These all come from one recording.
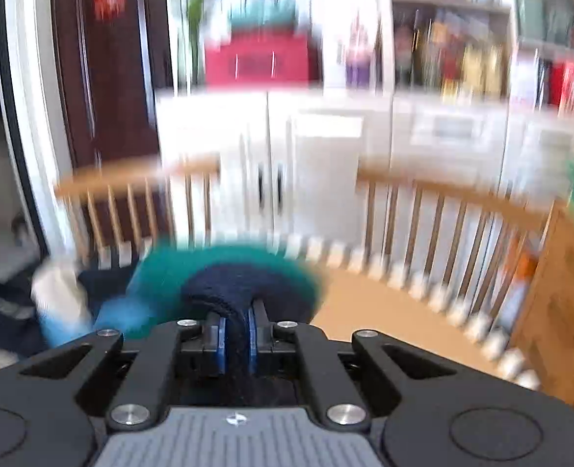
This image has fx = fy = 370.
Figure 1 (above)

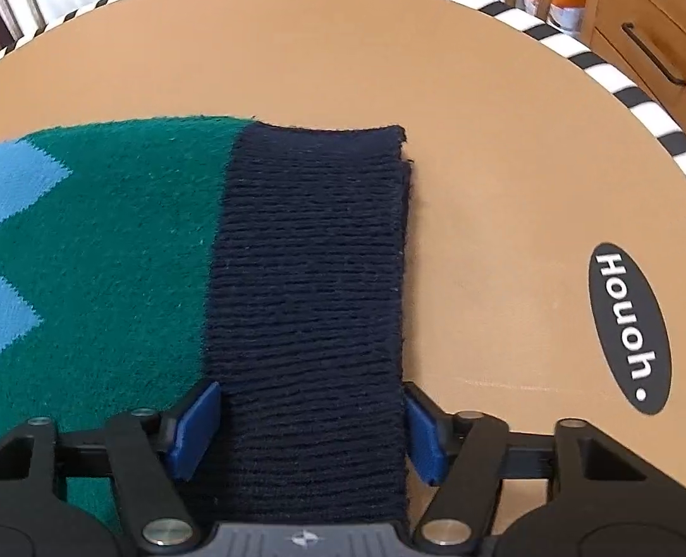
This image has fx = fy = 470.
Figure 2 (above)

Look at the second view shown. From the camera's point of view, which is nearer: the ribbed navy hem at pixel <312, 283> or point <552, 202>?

the ribbed navy hem at pixel <312, 283>

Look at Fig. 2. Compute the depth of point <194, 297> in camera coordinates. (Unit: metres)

0.18 metres

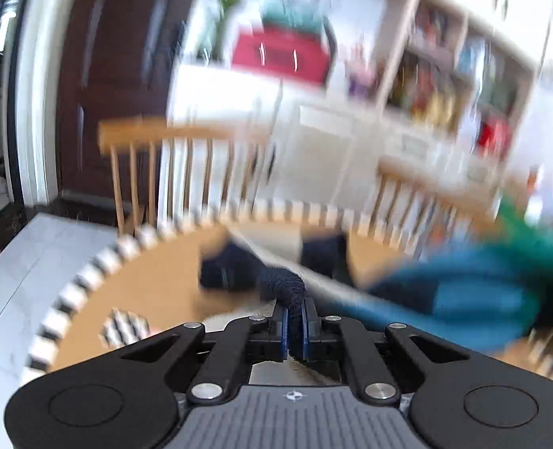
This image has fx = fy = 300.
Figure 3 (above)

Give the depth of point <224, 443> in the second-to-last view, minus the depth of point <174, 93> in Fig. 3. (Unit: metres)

-1.05 metres

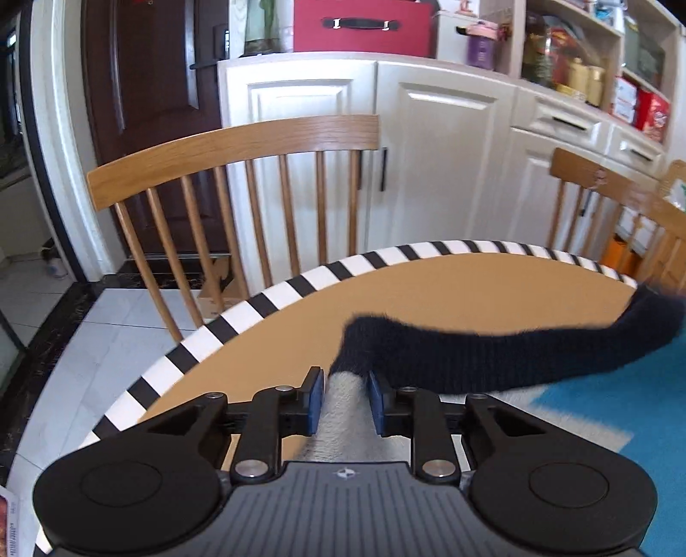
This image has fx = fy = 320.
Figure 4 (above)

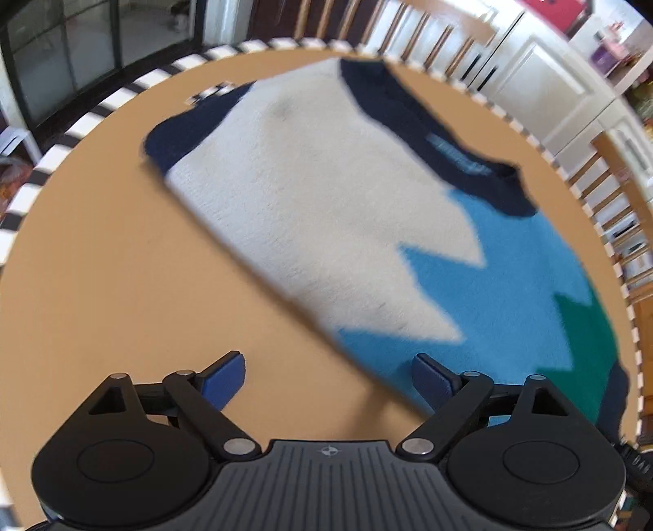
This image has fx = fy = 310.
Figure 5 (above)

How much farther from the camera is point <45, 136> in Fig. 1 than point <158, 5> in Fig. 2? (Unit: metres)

1.59 metres

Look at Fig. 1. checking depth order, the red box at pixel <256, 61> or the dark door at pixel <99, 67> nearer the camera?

the red box

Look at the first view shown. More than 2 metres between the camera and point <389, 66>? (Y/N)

N

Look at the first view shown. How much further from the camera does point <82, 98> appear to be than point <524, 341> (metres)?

1.07 metres

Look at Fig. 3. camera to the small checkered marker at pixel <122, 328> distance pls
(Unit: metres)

0.33 metres

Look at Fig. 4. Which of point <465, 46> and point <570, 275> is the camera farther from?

point <465, 46>

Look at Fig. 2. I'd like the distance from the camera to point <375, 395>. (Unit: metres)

0.14 metres

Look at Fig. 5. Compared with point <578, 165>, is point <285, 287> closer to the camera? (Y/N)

Y

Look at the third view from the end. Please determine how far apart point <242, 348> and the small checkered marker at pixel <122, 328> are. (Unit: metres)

0.33 metres

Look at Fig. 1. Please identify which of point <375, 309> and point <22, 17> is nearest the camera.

point <375, 309>

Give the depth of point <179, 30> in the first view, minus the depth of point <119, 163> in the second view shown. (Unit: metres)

1.20 metres

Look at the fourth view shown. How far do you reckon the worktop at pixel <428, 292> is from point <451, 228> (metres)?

0.81 metres

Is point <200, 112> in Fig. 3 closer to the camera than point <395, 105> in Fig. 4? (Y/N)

N

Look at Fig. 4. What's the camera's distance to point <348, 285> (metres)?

0.32 metres

